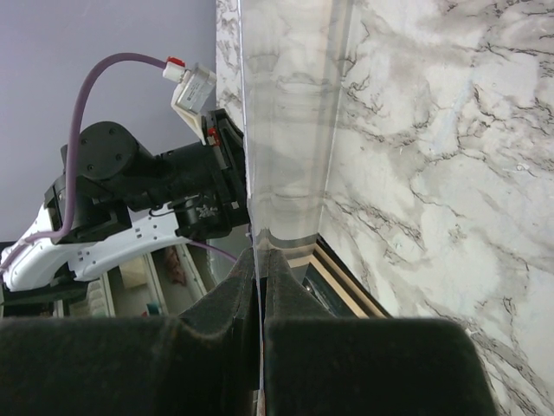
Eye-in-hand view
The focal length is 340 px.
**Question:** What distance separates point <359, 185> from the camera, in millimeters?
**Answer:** 366mm.

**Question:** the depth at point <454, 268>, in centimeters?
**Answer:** 28cm.

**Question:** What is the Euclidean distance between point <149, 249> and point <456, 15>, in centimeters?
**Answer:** 50cm.

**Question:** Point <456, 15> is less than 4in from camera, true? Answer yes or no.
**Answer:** No.

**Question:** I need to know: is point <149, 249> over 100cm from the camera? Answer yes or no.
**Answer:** No.

